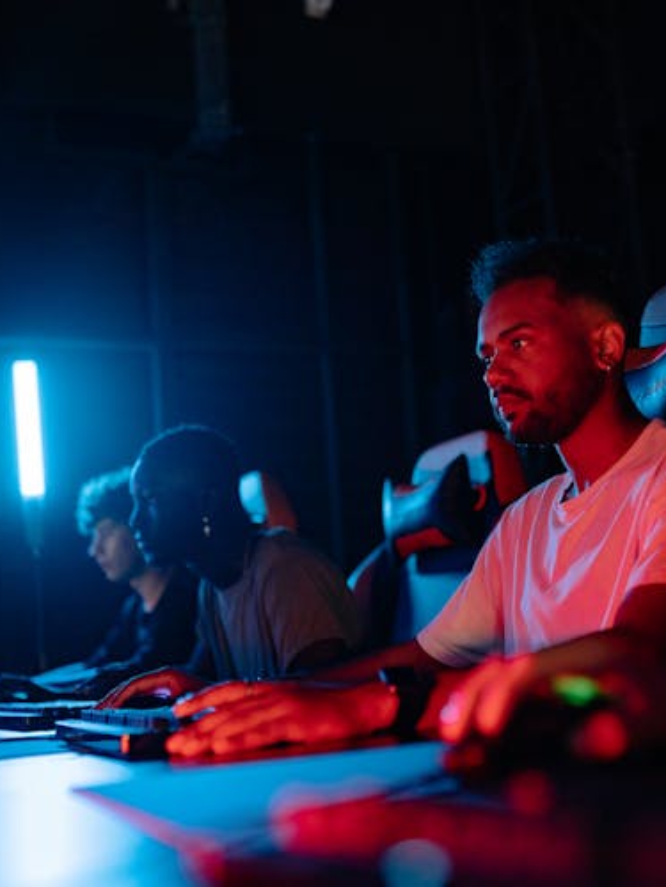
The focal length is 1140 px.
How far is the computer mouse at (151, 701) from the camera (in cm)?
171.9
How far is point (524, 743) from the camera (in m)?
0.573
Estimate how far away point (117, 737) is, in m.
1.329
